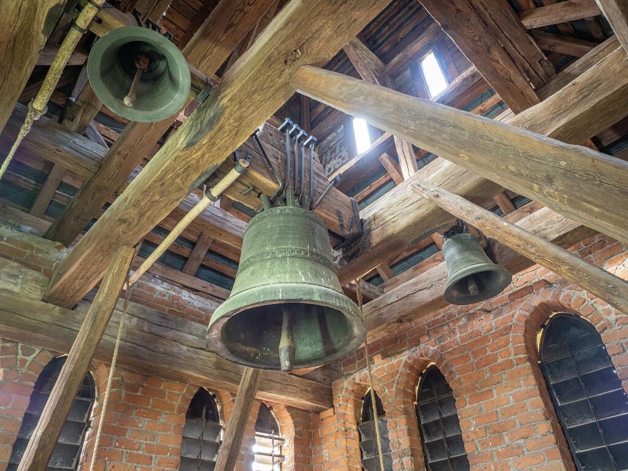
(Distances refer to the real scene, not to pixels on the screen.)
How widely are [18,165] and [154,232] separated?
1.23 m

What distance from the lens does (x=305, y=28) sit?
160 cm

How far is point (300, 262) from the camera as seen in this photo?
183 centimetres

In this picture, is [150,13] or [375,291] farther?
[375,291]

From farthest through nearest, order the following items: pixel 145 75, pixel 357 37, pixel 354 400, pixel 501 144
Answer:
pixel 357 37 → pixel 354 400 → pixel 145 75 → pixel 501 144

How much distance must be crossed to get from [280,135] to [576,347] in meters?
2.86

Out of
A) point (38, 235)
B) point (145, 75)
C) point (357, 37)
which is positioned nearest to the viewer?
point (145, 75)

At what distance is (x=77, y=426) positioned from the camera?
3.33m

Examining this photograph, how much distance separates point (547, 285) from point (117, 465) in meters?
3.65

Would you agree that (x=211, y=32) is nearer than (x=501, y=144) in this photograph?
No

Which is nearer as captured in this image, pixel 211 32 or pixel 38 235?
pixel 211 32

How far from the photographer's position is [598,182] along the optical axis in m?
0.89

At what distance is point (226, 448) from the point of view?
9.23ft

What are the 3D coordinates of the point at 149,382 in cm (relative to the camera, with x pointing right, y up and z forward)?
(-140, -125, 364)

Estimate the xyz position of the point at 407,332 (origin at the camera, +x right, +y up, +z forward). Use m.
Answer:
(0.96, -0.99, 4.38)

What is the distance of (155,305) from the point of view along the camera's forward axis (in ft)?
13.0

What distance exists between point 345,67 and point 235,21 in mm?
4585

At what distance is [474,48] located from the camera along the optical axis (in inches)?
109

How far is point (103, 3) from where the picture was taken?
5.69ft

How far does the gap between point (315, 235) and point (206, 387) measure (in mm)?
2647

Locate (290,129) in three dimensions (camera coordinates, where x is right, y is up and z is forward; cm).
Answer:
(-15, 67, 271)

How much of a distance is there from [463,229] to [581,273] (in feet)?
3.91

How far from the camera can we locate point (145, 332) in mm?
3447
